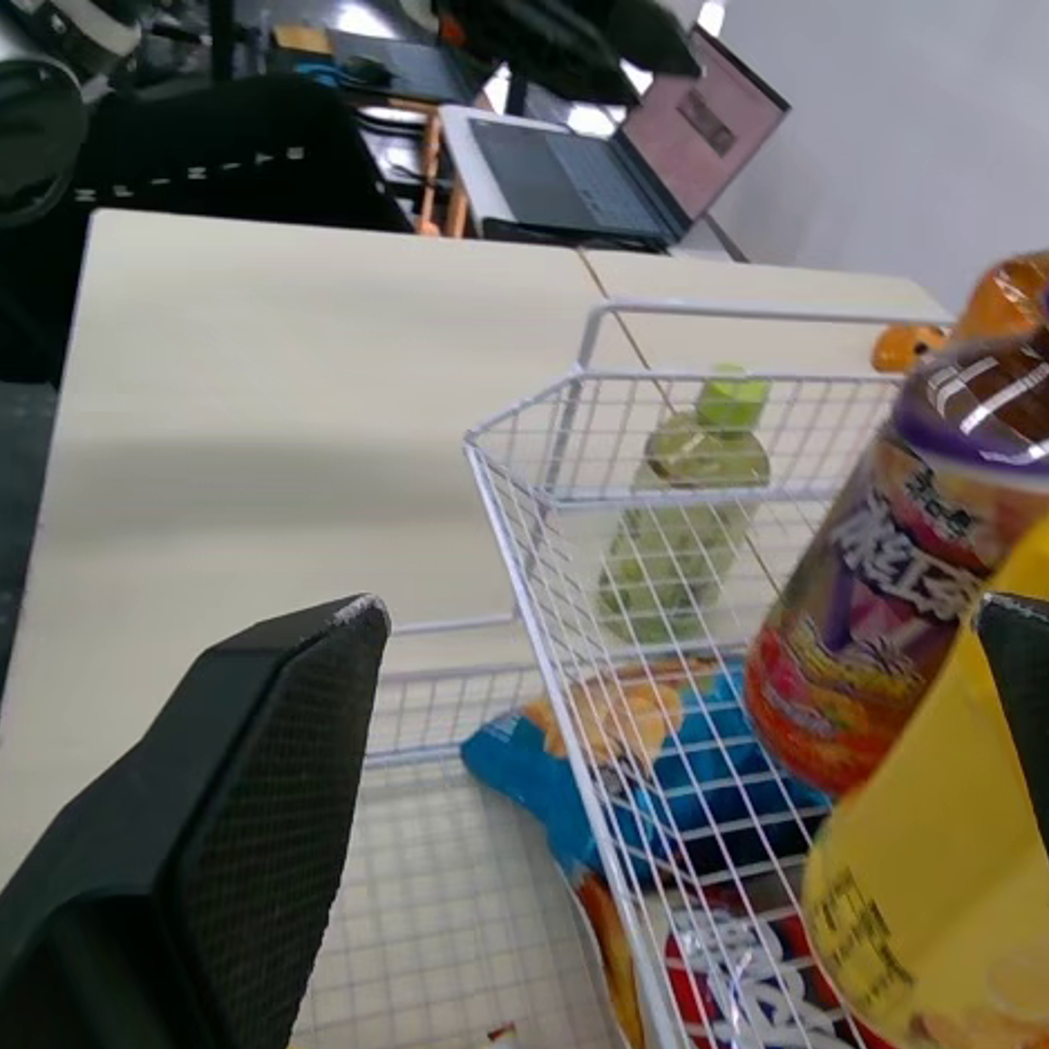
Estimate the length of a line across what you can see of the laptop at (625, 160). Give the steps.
Actual size ≈ 37.1 cm
Edges: (510, 208), (781, 97)
Size in the image = sqrt((781 - 510)^2 + (208 - 97)^2) = 293 px
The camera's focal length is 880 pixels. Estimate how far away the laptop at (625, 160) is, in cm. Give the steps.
Distance from the camera = focal length * actual size / size in the image = 880 * 37.1 / 293 = 111.4 cm
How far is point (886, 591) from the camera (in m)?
0.205
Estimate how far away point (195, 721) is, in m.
0.068
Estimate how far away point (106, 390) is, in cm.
52.1
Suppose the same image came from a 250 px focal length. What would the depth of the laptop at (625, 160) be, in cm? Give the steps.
Distance from the camera = focal length * actual size / size in the image = 250 * 37.1 / 293 = 31.7 cm
